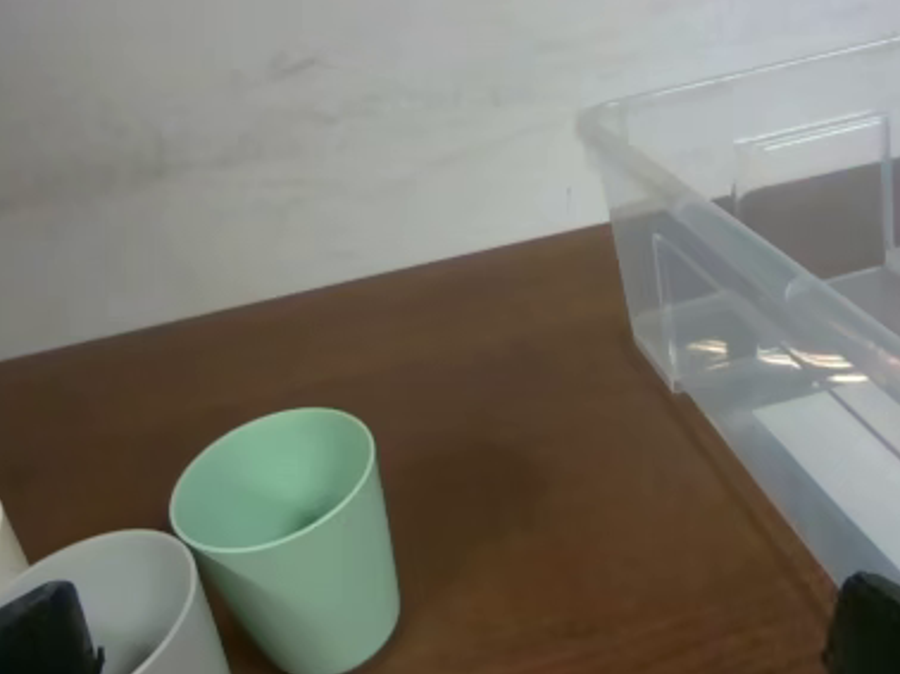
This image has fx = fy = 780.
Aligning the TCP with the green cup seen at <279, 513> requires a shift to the left.
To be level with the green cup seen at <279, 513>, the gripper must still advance 0.191 m.
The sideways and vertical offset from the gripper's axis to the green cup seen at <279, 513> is 0.080 m left and 0.134 m down.
